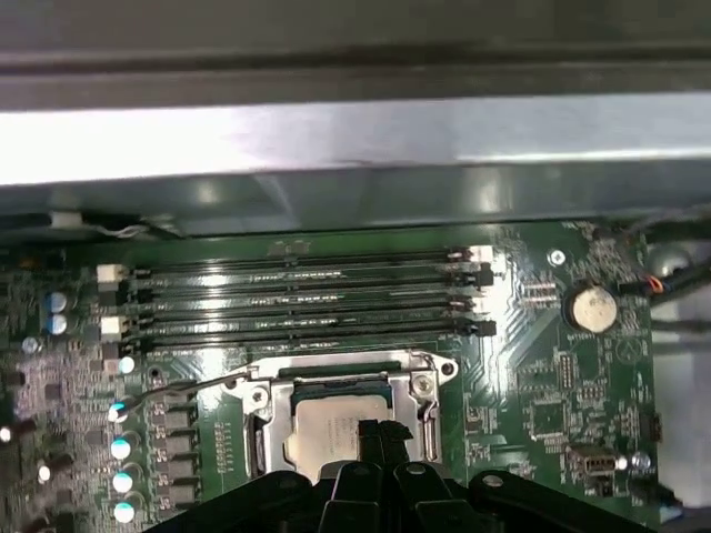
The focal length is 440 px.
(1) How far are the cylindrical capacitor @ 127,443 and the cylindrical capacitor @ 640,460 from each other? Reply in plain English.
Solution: I get 8.8 inches.
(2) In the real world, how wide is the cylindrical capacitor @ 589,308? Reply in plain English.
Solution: Maybe 0.9 inches.
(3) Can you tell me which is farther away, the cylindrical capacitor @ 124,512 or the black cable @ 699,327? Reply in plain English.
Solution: Farther: the black cable
